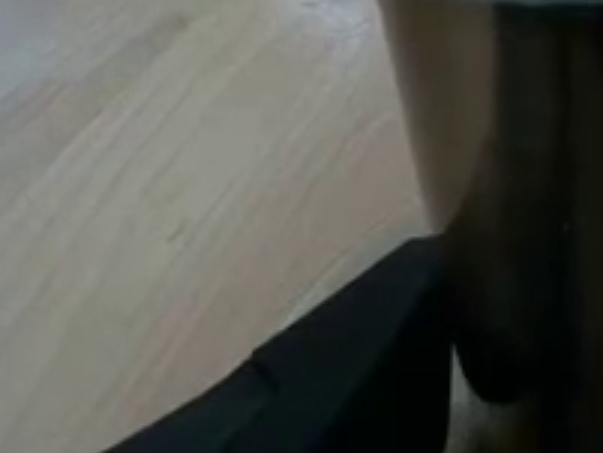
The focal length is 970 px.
(1) What depth would a depth sensor at the camera report for pixel x=31, y=328? In meters, please. Roughly is fine.
Solution: Its depth is about 0.16 m.
(2) Depth-wise, pixel x=58, y=433 or pixel x=268, y=370: which comes first?
Solution: Pixel x=268, y=370 is closest.
(3) Distance between pixel x=22, y=367 and pixel x=505, y=58 please
In meters, please. Roughly is fine.
Solution: The distance is about 0.11 m.
(4) Report the depth value at pixel x=22, y=367. In meters, please. Roughly is fine.
Solution: Somewhere near 0.16 m.
(5) Nearer to camera: pixel x=505, y=58, or pixel x=364, y=136?
Solution: Pixel x=505, y=58 is nearer.
(6) How far back from the lens is pixel x=571, y=49? In meters, please. Roughly is fine.
Solution: It's roughly 0.06 m from the lens.
(7) Determine the distance from pixel x=58, y=433 to pixel x=364, y=136. In meters, please. Roughly is fine.
Solution: I get 0.06 m.
